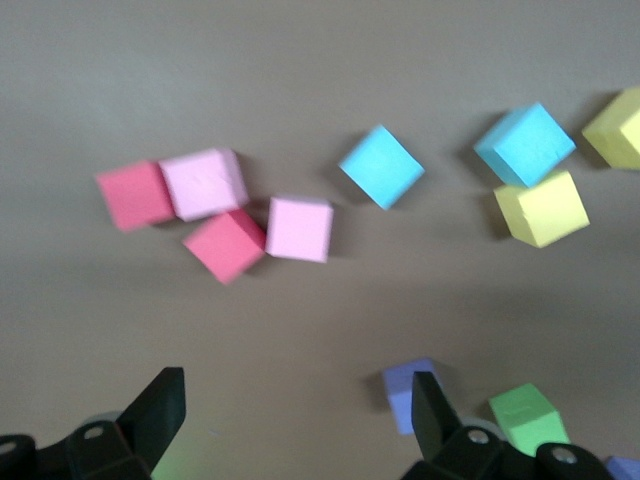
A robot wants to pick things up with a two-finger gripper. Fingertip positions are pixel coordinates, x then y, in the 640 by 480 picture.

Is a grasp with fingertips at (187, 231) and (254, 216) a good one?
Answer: Yes

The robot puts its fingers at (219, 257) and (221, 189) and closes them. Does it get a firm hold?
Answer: No

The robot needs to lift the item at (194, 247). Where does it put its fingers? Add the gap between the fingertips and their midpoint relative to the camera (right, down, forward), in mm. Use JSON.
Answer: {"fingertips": [[188, 226], [253, 201]], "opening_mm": 82, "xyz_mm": [-116, -34, 439]}

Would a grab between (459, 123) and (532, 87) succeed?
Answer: No

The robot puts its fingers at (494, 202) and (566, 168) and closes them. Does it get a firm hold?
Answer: Yes

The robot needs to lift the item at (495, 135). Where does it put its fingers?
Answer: [[493, 198], [562, 162]]

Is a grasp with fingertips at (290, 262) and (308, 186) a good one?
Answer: Yes

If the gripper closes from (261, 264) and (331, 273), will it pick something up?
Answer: No

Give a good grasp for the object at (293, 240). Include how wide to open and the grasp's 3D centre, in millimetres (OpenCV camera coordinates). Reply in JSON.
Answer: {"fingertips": [[266, 220], [337, 230]], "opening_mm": 81, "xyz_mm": [-24, -21, 438]}

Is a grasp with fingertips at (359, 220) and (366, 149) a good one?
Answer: No

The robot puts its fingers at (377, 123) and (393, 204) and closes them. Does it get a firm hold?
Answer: Yes

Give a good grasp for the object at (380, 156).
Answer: [[351, 139], [405, 194]]

